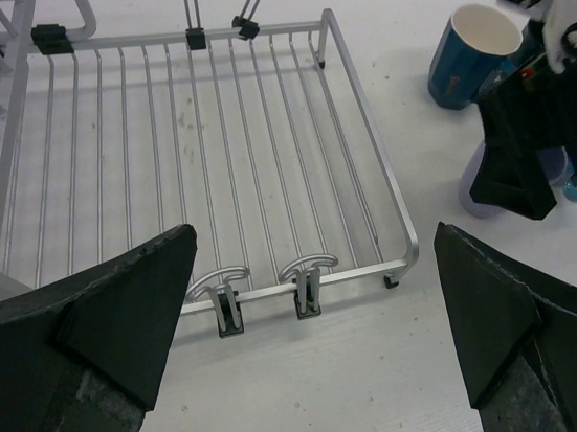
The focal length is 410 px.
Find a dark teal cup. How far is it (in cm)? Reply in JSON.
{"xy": [480, 37], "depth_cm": 44.9}
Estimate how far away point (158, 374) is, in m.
0.125
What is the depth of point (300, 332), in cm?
37.5
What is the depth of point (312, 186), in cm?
45.0
